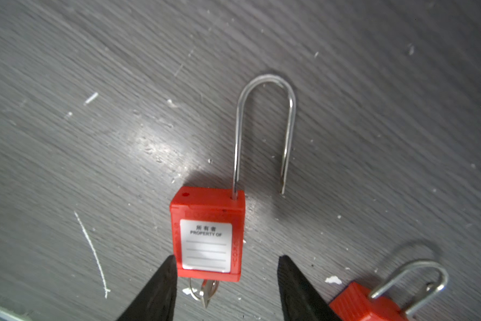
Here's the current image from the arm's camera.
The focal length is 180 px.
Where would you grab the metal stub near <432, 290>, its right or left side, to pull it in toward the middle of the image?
left
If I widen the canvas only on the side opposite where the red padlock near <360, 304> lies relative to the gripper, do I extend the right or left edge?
left
